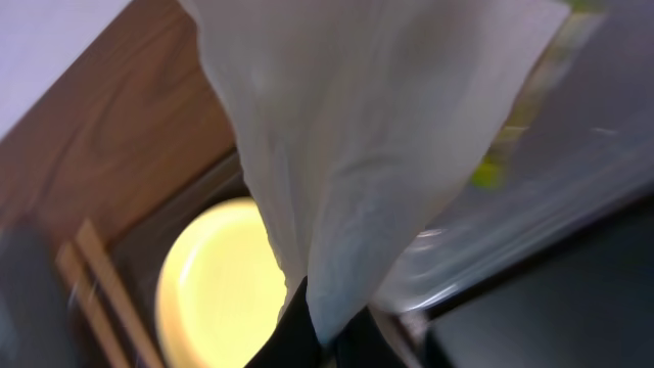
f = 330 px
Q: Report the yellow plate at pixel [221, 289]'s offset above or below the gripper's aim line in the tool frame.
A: 14.5 centimeters down.
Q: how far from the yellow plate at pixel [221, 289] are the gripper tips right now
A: 23.8 centimeters.
